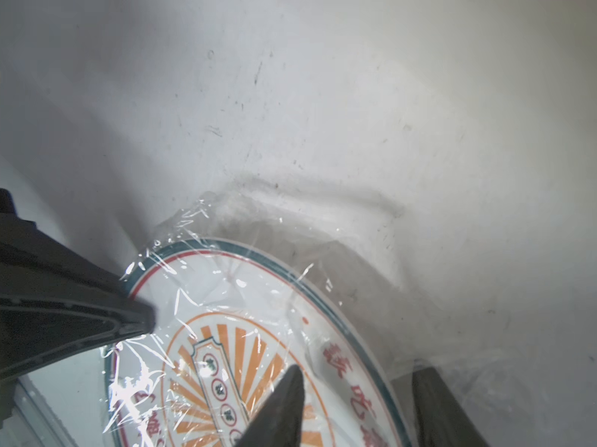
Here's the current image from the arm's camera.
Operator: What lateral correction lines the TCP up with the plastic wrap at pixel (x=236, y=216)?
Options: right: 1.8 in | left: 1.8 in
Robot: left: 1.8 in
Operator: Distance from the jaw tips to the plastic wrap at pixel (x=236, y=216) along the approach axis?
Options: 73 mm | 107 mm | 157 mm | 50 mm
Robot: 50 mm
